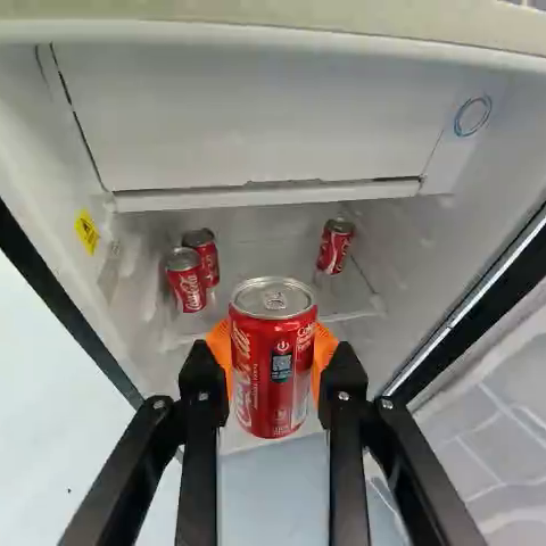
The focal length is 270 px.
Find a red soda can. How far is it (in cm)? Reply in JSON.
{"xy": [182, 264], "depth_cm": 41.3}
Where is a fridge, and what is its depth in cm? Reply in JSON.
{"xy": [461, 127], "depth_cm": 27.5}
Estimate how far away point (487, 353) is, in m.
0.29
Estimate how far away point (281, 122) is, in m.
0.23
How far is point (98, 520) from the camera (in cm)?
7.9
